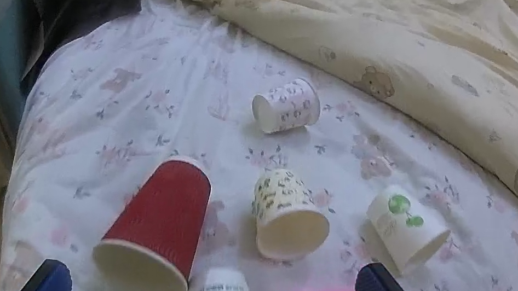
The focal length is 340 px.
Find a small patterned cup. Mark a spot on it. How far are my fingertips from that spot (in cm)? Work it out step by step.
Where the fingertips would meet: at (212, 255), depth ≈ 13.1 cm
Small patterned cup: at (287, 105), depth ≈ 41.9 cm
Ahead = object depth − fingertip depth = 41.9 − 13.1 = 28.8 cm
Right of the fingertips ≈ 9.6 cm
Down from the fingertips ≈ -11.4 cm
Straight-line distance = √(ahead² + right² + down²) = √(28.8² + 9.6² + (-11.4)²) = 32.4 cm
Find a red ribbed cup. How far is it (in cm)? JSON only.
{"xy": [159, 241], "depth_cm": 25.4}
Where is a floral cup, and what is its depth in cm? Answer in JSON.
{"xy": [287, 214], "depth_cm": 28.6}
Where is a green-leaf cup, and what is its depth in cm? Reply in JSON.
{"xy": [405, 230], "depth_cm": 29.2}
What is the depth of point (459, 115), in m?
0.39
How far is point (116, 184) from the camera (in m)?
0.38
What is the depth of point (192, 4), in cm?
75.1
